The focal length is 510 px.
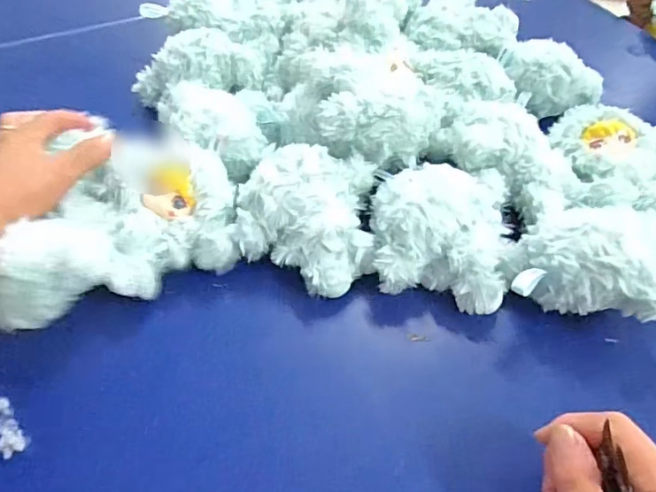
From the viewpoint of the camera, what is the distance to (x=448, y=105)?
1.647 feet

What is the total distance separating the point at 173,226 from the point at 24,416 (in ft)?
0.54

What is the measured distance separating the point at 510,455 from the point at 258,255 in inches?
9.10

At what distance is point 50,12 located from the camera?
101.1 centimetres

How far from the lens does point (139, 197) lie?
1.341 feet

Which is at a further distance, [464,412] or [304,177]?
[304,177]

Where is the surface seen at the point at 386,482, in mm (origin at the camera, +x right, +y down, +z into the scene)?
(38, 153, 334)

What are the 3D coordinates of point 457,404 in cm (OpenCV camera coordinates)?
(9.1, 11.2, 36.4)

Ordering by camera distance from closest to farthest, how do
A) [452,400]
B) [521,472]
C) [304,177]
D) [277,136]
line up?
[521,472]
[452,400]
[304,177]
[277,136]

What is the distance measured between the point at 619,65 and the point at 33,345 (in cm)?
73.5

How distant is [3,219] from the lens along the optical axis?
1.172 ft

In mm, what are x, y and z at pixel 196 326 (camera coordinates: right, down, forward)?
(-104, 64, 405)

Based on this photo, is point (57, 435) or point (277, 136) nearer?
point (57, 435)

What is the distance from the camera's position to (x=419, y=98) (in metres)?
0.45

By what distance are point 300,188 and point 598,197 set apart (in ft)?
0.81

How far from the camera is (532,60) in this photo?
525mm

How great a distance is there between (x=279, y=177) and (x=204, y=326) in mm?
132

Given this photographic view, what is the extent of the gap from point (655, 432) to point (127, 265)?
0.39m

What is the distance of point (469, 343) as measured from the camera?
1.280 ft

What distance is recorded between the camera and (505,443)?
13.55 inches

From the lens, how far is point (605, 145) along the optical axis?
0.47m

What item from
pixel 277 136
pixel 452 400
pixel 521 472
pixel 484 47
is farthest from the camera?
pixel 484 47

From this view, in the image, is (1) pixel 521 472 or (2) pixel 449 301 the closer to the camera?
(1) pixel 521 472
